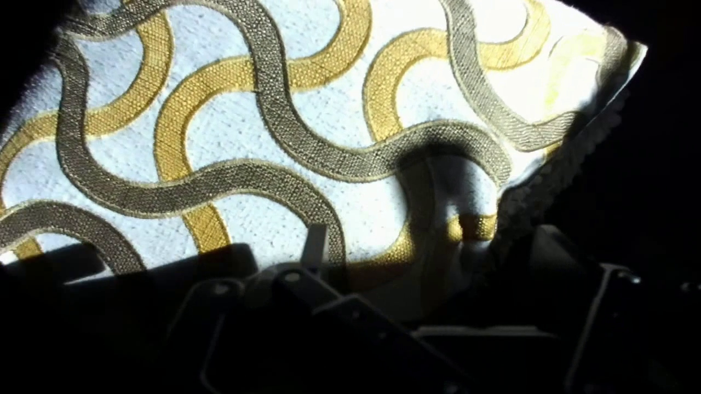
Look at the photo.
I want to know how far point (237, 204) is from the camera. No need to be exact.

Somewhere near 0.16 meters.

Is point (450, 365) more in the foreground than point (339, 306)? Reply YES or NO.

YES

Along the viewing direction, how far away is point (581, 345)? No need to be exact.

Roughly 0.08 meters from the viewpoint.

How far away does point (603, 269) sit from the point where this was shot? No need to be exact.

Its depth is about 0.12 meters.

Could you estimate how far point (224, 289) is from the camera? No need to be exact.

Close to 0.11 meters.

How far away does point (329, 299) sit from the point where this was shot? No need to be exact.

Its depth is about 0.10 meters.

Kindly provide the distance between point (237, 204) and point (603, 269). No need to be exact.

My estimate is 0.13 meters.

